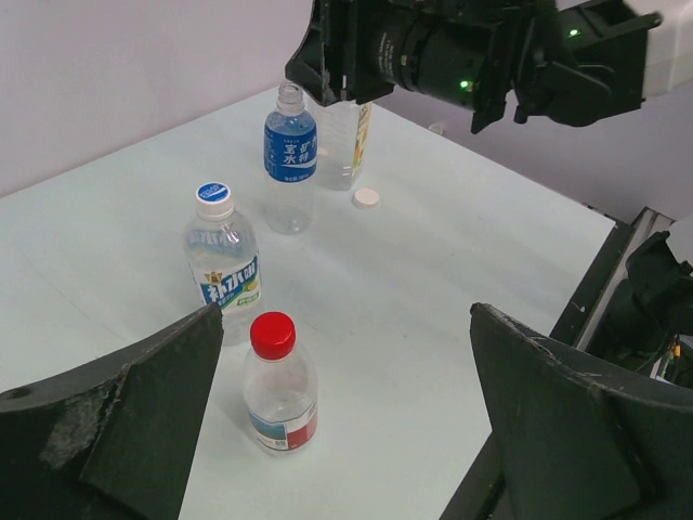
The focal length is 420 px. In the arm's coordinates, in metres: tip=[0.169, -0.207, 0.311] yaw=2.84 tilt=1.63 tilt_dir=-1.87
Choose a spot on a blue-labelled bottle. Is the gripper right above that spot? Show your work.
Blue-labelled bottle: at (289, 127)
Spot straight below the gripper: (318, 518)
Gap right in the image: about -0.054 m
Gap up in the image: about 0.360 m
Image right, in the arm's axes = (cos(yaw), sin(yaw)) = (cos(2.84), sin(2.84)) = (-0.955, 0.297)
Image up, in the arm's axes = (-sin(yaw), cos(yaw)) = (-0.297, -0.955)
Move = gap right * image right + gap up * image up = -0.054 * (-0.955, 0.297) + 0.360 * (-0.297, -0.955) = (-0.055, -0.360) m
New position = tip + move = (0.169, -0.207) + (-0.055, -0.360) = (0.114, -0.567) m
Distance to move = sqrt((-0.055)^2 + (-0.360)^2) = 0.364 m
Lined up (within 0.02 m)? 0.364 >= 0.02, so no
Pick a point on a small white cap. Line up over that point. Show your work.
Small white cap: at (214, 203)
Spot straight below the gripper: (318, 518)
Gap right in the image: about -0.100 m
Gap up in the image: about 0.186 m
Image right, in the arm's axes = (cos(yaw), sin(yaw)) = (cos(2.84), sin(2.84)) = (-0.955, 0.297)
Image up, in the arm's axes = (-sin(yaw), cos(yaw)) = (-0.297, -0.955)
Move = gap right * image right + gap up * image up = -0.100 * (-0.955, 0.297) + 0.186 * (-0.297, -0.955) = (0.040, -0.207) m
New position = tip + move = (0.169, -0.207) + (0.040, -0.207) = (0.209, -0.414) m
Distance to move = sqrt(0.040^2 + (-0.207)^2) = 0.211 m
Lined up to begin with (within 0.02 m)? 0.211 >= 0.02, so no
